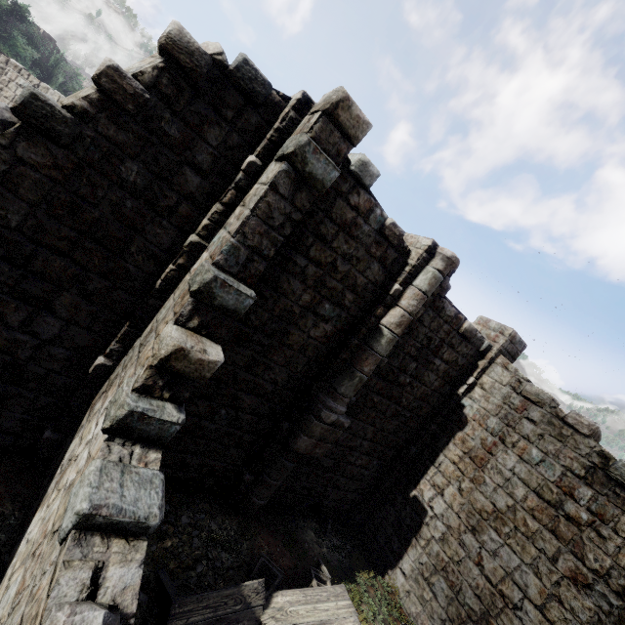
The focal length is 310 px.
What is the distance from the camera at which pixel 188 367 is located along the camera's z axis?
13.8 ft

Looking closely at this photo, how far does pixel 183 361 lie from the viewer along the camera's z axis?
4.14 metres

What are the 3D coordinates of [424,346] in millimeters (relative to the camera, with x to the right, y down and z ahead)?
(3262, 983, 9117)

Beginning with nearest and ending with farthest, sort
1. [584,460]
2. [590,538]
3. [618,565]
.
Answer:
[618,565]
[590,538]
[584,460]

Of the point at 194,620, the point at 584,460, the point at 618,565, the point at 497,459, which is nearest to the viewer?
the point at 194,620

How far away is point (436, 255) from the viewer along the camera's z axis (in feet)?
25.0

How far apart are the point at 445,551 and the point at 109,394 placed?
937 centimetres

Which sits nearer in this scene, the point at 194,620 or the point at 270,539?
the point at 194,620

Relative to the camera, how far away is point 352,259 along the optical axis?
23.3 feet

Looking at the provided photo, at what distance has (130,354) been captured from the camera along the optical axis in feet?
17.3

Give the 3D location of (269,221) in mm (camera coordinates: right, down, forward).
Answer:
(-678, -1424, 4875)

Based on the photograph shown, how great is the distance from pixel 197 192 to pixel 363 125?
117 inches

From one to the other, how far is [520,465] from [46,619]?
982 cm

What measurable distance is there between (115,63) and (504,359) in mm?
11666

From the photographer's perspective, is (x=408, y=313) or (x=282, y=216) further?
(x=408, y=313)

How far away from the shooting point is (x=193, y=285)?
4.41 m

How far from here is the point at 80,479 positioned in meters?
3.44

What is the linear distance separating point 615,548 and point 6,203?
12696 millimetres

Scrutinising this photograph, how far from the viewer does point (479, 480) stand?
8836 millimetres

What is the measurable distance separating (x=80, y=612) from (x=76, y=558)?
0.52m

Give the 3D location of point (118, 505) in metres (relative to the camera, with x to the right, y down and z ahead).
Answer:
(-1.99, 1.98, 3.21)

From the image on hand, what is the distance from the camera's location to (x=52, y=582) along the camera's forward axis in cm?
271

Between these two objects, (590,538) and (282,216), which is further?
(590,538)
